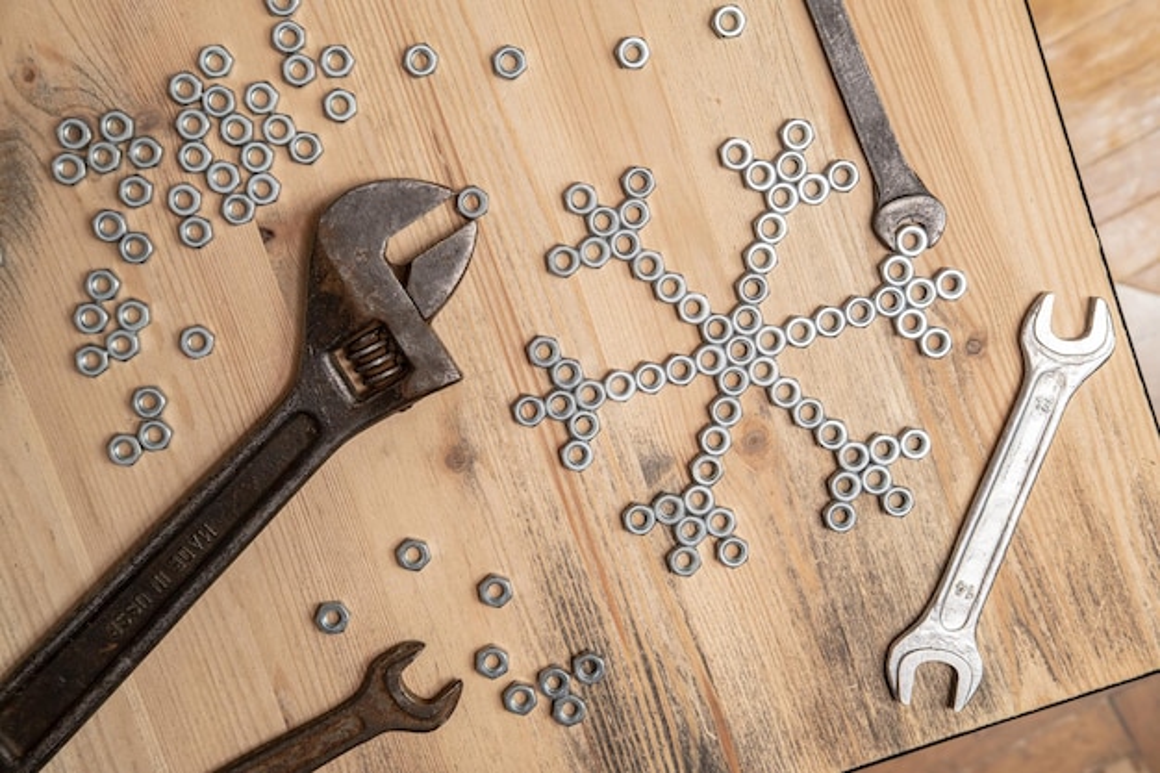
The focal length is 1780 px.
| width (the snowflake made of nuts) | 16.6 cm |
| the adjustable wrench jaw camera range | 62.7 cm |
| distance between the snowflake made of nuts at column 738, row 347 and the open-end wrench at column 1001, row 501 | 11.3 cm |
